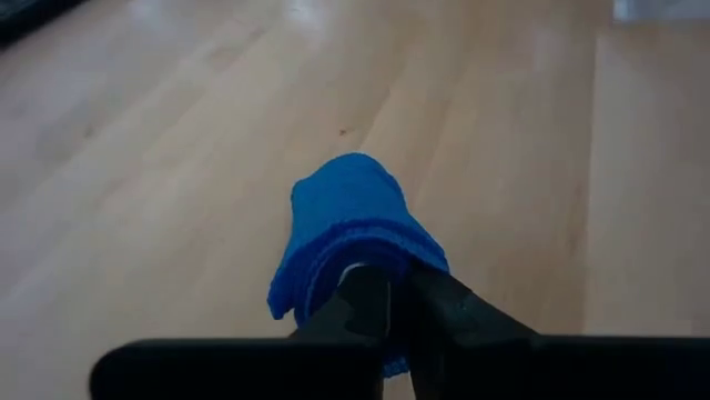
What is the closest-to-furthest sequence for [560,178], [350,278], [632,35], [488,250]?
[350,278], [488,250], [560,178], [632,35]

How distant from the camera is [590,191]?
0.198 m

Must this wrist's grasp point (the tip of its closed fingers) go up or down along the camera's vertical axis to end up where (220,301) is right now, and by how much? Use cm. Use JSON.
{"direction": "down", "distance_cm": 2.8}

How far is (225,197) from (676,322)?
22.8 cm

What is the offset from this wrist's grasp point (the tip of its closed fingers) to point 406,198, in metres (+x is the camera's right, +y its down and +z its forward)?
(0.017, -0.022, 0.091)

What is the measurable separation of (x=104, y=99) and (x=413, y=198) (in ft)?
0.798

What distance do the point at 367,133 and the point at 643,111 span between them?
181 mm

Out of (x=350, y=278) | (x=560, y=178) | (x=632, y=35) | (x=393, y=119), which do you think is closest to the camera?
(x=350, y=278)

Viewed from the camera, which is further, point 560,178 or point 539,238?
point 560,178

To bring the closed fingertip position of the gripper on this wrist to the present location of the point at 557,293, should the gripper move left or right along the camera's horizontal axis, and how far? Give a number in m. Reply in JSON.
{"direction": "right", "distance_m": 0.083}

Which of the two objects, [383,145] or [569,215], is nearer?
[569,215]

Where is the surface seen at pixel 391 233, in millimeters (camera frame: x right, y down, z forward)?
(9, 8, 96)

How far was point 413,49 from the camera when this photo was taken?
11.27 inches

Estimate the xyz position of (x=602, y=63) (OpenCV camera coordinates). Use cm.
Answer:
(18.3, -10.3, 26.4)

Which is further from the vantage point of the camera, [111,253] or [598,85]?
[598,85]

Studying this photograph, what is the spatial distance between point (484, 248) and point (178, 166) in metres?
0.186

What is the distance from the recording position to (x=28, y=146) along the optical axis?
0.241 m

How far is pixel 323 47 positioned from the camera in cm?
29.4

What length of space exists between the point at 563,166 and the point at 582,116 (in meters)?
0.051

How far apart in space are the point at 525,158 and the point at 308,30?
21.2 centimetres

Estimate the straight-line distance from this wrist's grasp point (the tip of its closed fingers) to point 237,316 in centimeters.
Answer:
9.3

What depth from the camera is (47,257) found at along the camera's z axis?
0.189 meters

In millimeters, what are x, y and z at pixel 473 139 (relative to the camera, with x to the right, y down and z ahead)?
(73, -40, 225)

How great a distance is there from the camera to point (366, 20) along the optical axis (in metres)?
0.316

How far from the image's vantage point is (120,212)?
0.204 m

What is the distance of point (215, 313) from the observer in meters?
0.167

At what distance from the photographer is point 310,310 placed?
9.5cm
